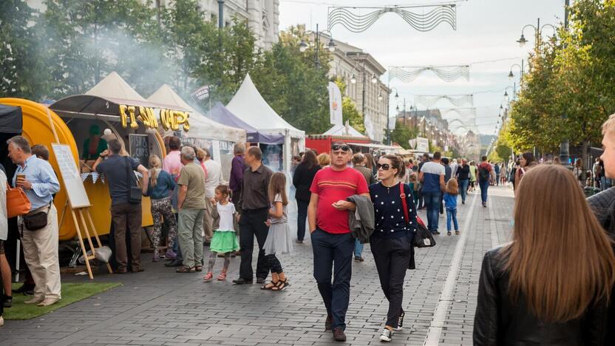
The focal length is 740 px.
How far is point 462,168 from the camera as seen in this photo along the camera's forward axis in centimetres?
2602

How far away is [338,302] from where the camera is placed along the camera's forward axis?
680 cm

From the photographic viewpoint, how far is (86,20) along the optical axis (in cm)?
2150

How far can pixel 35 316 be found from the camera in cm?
794

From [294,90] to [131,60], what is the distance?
17.5m

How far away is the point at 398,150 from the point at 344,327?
38043 millimetres

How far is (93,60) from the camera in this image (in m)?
21.6

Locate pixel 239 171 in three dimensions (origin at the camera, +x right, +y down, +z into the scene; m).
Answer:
(-1.10, -0.02, 11.90)

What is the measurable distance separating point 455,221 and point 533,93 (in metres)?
18.4

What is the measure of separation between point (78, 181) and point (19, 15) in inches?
364

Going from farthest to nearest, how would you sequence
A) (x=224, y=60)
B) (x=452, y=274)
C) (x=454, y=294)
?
(x=224, y=60) > (x=452, y=274) > (x=454, y=294)

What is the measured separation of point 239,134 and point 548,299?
50.4ft

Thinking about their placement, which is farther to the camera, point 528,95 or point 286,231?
point 528,95

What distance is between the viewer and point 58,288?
8.70m

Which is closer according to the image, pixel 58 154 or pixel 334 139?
pixel 58 154

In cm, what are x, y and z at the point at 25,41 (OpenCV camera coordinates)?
(-691, -323, 1820)

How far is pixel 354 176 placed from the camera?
23.2 ft

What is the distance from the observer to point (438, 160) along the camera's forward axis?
16922mm

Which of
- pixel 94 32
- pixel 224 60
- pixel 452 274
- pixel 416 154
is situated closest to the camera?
pixel 452 274

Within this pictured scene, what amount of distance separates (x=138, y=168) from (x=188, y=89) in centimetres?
1774

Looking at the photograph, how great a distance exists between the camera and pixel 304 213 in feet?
49.0

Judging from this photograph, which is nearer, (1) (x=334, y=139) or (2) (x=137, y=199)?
(2) (x=137, y=199)

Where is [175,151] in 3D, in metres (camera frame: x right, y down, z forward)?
(-2.26, -0.37, 12.72)
